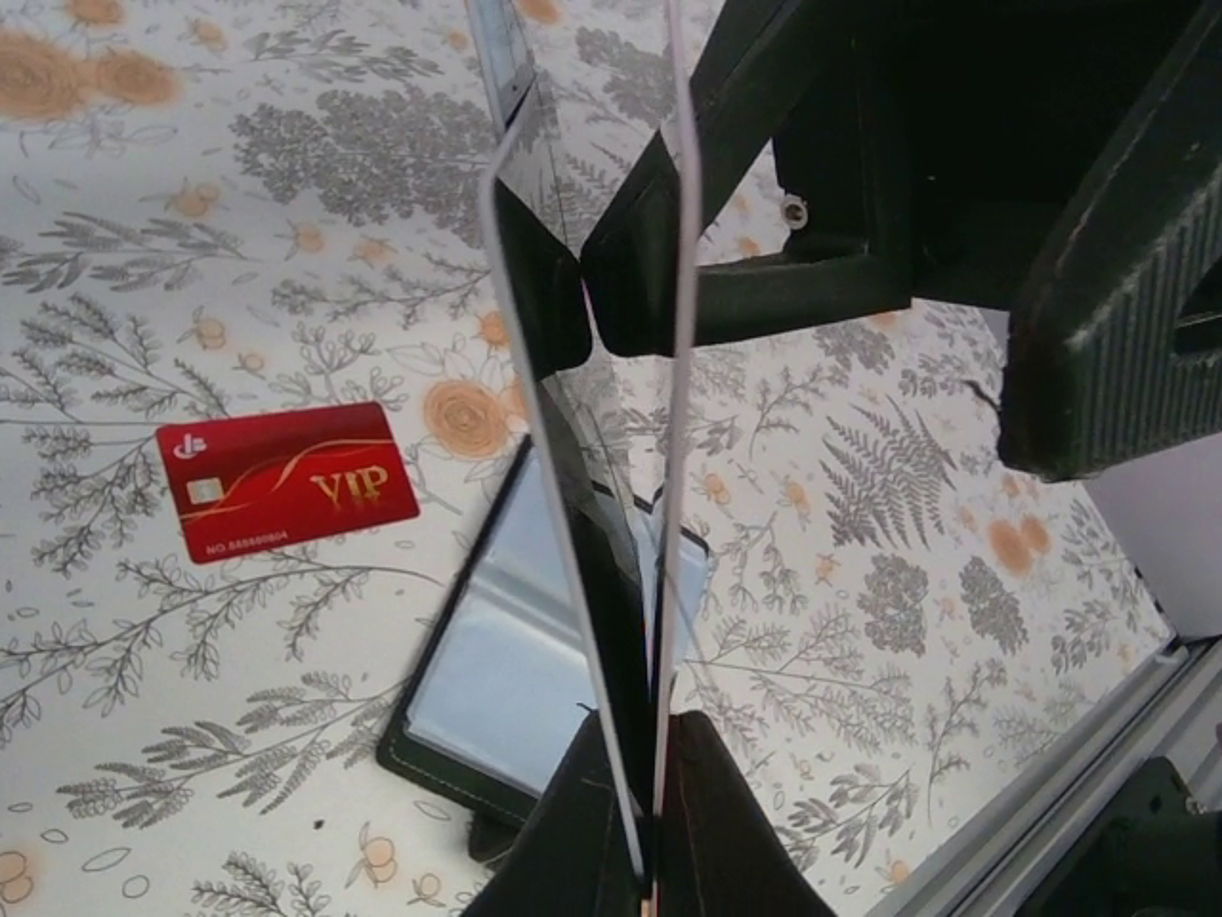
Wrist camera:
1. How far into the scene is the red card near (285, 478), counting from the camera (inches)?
12.2in
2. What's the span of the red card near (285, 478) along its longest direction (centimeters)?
8.4cm
